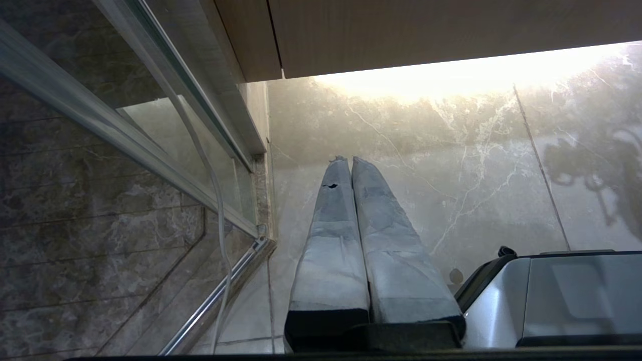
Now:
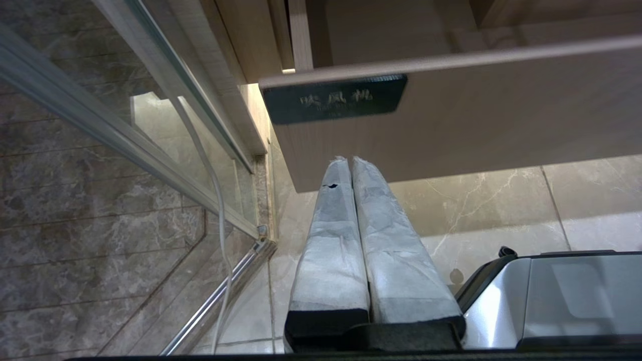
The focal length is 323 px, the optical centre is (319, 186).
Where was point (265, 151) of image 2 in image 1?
[264, 150]
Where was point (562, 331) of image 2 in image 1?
[561, 330]
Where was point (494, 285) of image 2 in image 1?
[494, 284]
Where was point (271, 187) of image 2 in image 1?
[270, 186]
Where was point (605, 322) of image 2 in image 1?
[604, 322]
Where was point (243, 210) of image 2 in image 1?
[242, 209]
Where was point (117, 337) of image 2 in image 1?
[117, 336]
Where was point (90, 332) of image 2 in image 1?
[89, 331]
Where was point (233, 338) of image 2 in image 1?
[232, 336]
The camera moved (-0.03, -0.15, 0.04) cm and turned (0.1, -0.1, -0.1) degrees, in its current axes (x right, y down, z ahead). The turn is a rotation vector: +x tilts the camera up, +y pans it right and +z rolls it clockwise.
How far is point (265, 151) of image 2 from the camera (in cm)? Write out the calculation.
Same point in image 1: (264, 150)
Lens distortion: small
With the camera's turn undone = (264, 150) rotated by (-0.1, 0.1, 0.1) degrees = (265, 150)
Parallax in y = 150 − 151 = -1 px, too small to triangulate
Estimated depth ≈ 63.7 cm
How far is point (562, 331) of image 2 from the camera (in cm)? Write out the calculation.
Same point in image 1: (561, 330)
Lens distortion: small
With the camera's turn undone = (561, 330) rotated by (-0.1, 0.1, 0.1) degrees = (562, 331)
Parallax in x = 562 − 562 = 0 px, too small to triangulate
Estimated depth ≈ 36.6 cm
